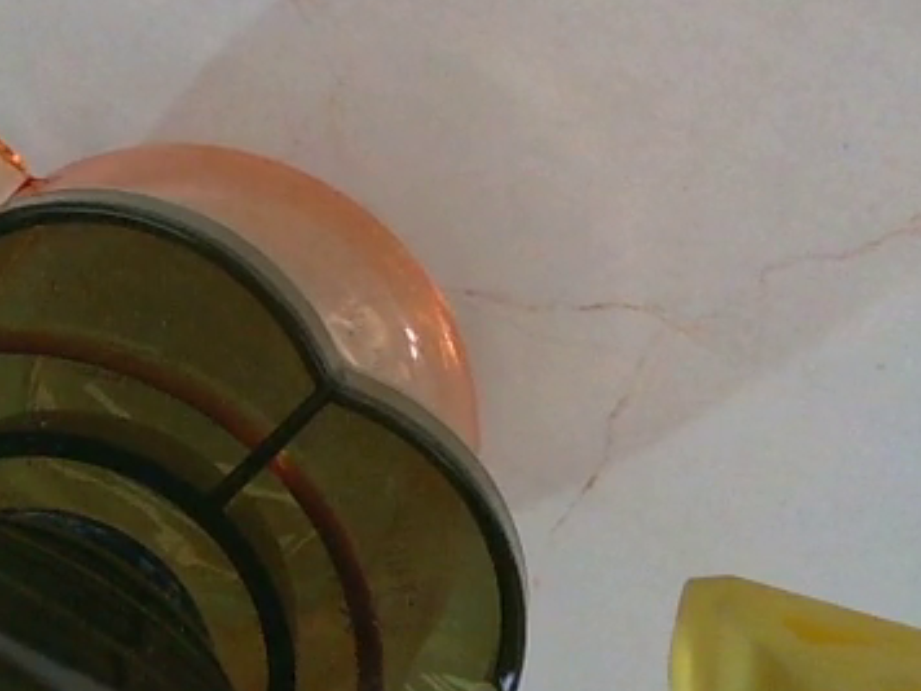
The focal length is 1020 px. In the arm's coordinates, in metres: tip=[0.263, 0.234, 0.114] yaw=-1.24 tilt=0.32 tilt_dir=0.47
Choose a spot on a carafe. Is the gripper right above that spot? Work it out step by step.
Carafe: pixel (293, 234)
Spot straight below the gripper: (354, 588)
Error right in the picture ≈ -0.014 m
Error up in the picture ≈ 0.024 m
Picture right, in the arm's axes = (cos(yaw), sin(yaw)) = (cos(-1.24), sin(-1.24)) = (0.325, -0.946)
Picture up, in the arm's axes = (-sin(yaw), cos(yaw)) = (0.946, 0.325)
Move = error right × picture right + error up × picture up = -0.014 × (0.325, -0.946) + 0.024 × (0.946, 0.325) = (0.018, 0.021) m
New position = tip + move = (0.263, 0.234) + (0.018, 0.021) = (0.281, 0.255) m
Distance to move = √(0.018² + 0.021²) = 0.028 m
Lined up (within 0.02 m)? 0.028 ≥ 0.02, so no
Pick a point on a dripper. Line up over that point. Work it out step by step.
Dripper: pixel (112, 495)
Spot straight below the gripper: (354, 588)
Error right in the picture ≈ -0.024 m
Error up in the picture ≈ 0.008 m
Picture right, in the arm's axes = (cos(yaw), sin(yaw)) = (cos(-1.24), sin(-1.24)) = (0.325, -0.946)
Picture up, in the arm's axes = (-sin(yaw), cos(yaw)) = (0.946, 0.325)
Move = error right × picture right + error up × picture up = -0.024 × (0.325, -0.946) + 0.008 × (0.946, 0.325) = (0.000, 0.025) m
New position = tip + move = (0.263, 0.234) + (0.000, 0.025) = (0.263, 0.259) m
Distance to move = √(0.000² + 0.025²) = 0.025 m
Lined up before the move (within 0.02 m)? 0.025 ≥ 0.02, so no
